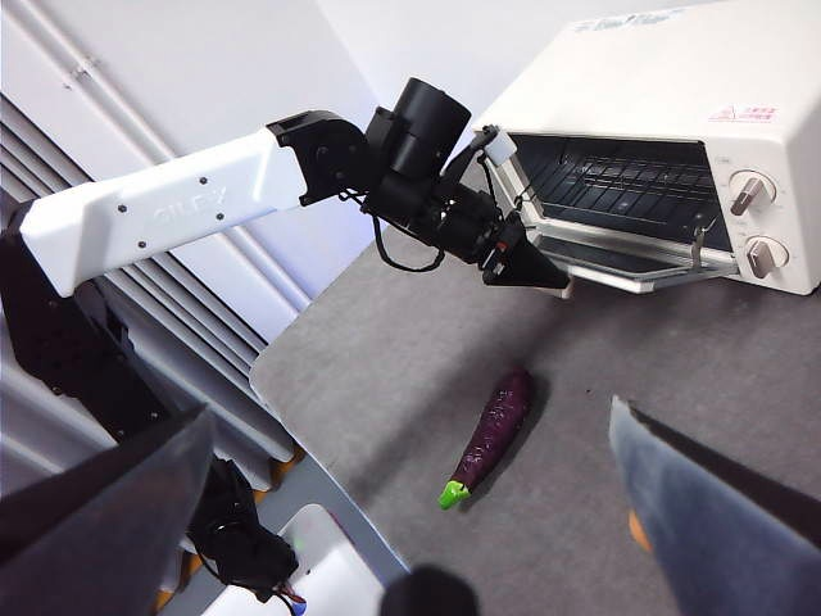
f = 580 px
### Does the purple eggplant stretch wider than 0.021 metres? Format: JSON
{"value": true}

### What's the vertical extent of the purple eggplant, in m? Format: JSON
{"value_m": 0.037}

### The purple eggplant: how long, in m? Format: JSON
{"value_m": 0.148}

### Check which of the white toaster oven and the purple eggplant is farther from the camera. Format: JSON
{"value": "purple eggplant"}

